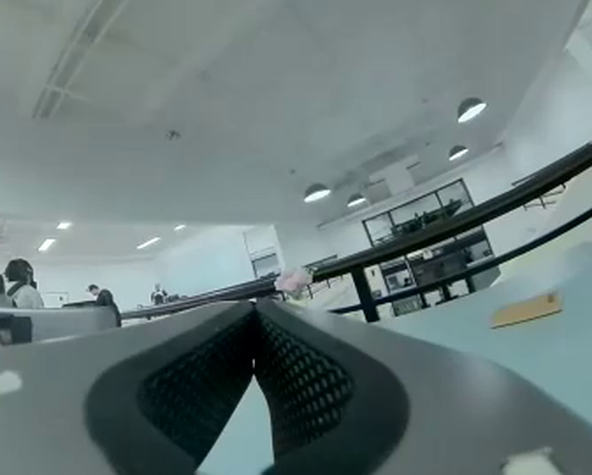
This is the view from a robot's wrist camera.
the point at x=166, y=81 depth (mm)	2765
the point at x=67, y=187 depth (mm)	2731
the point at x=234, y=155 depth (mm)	4866
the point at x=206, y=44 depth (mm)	2480
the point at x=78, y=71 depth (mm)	1899
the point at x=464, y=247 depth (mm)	7145
